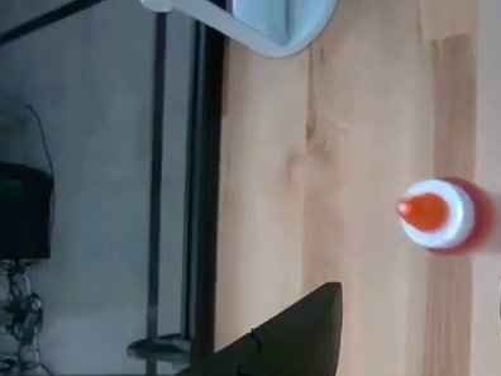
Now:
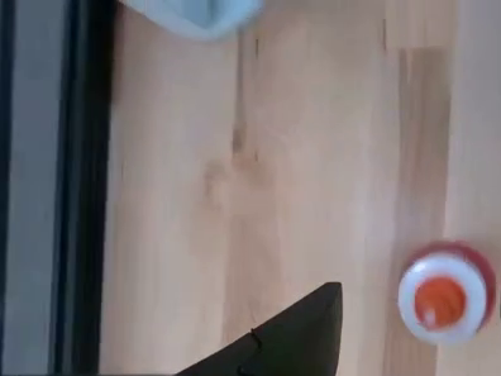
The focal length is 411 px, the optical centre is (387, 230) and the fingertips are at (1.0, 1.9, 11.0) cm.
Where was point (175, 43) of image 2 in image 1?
[262, 62]
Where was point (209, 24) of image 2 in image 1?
[286, 43]
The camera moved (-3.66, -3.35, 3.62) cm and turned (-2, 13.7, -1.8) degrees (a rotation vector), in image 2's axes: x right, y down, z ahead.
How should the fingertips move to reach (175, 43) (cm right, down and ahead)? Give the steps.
In image 1: (262, 62)
Lens distortion: small, but there's too little parallax to triangulate reliably
Depth by eye ≈ 25.8 cm
Right of the camera ≈ -13.5 cm
Down from the camera ≈ -11.9 cm
From the fingertips = (right, down, depth) - fingertips = (-13.5, -11.9, 25.8) - (1.0, 1.9, 11.0) = (-14.5, -13.8, 14.8) cm
Between the fingers? no
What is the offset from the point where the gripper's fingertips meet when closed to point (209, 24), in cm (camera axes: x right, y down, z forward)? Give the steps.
In image 1: (286, 43)
Lens distortion: small
With the camera's turn undone = (286, 43) rotated by (2, -13.7, 1.8) degrees = (177, 2)
Parallax in x = 177 - 209 = -32 px
Pixels from centre = 177 - 387 = -210 px
Depth = (focal length × move right - pixels from centre × move ahead) / parallax = (411 × (-3.66) - (-210) × 3.62) / (-32) = (-1504.26 - (-760.2)) / (-32) = -744.06 / (-32) = 23.3 cm
Right of the camera ≈ -10.3 cm
Down from the camera ≈ -11.8 cm
From the fingertips = (right, down, depth) - fingertips = (-10.3, -11.8, 23.3) - (1.0, 1.9, 11.0) = (-11.3, -13.7, 12.3) cm
Between the fingers? no
